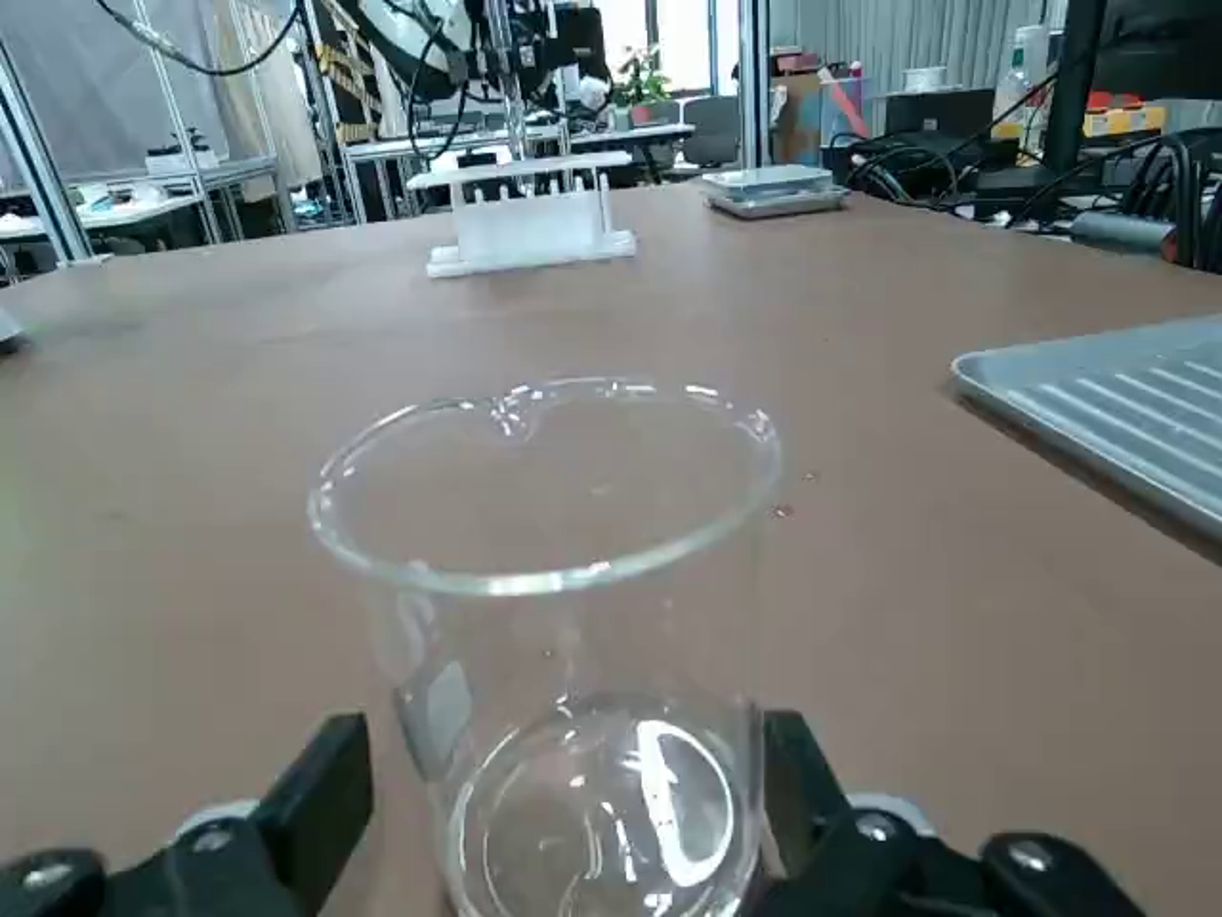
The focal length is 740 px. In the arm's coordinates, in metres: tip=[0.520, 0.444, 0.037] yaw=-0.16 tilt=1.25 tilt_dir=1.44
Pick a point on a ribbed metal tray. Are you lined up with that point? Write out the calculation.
Ribbed metal tray: at (1127, 400)
Where the gripper would land, going straight down: (590, 831)
Gap right in the image ≈ 0.245 m
Gap up in the image ≈ 0.201 m
Image right, in the arm's axes = (cos(yaw), sin(yaw)) = (cos(-0.16), sin(-0.16)) = (0.987, -0.159)
Image up, in the arm's axes = (-sin(yaw), cos(yaw)) = (0.159, 0.987)
Move = gap right × image right + gap up × image up = 0.245 × (0.987, -0.159) + 0.201 × (0.159, 0.987) = (0.274, 0.159) m
New position = tip + move = (0.520, 0.444) + (0.274, 0.159) = (0.794, 0.603) m
Distance to move = √(0.274² + 0.159²) = 0.317 m
Lined up (within 0.02 m)? 0.317 ≥ 0.02, so no
